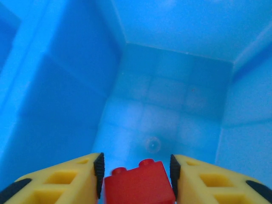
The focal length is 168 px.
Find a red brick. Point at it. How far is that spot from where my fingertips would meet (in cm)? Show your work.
Where the fingertips would meet: at (137, 161), depth ≈ 9.4 cm
Red brick: at (140, 185), depth ≈ 8.0 cm
Ahead = object depth − fingertip depth = 8.0 − 9.4 = -1.4 cm
Right of the fingertips ≈ 0.1 cm
Down from the fingertips ≈ 0.6 cm
Total distance = √(ahead² + right² + down²) = √((-1.4)² + 0.1² + 0.6²) = 1.5 cm
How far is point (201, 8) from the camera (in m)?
0.139
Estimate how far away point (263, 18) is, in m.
0.129
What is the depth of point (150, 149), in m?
0.176
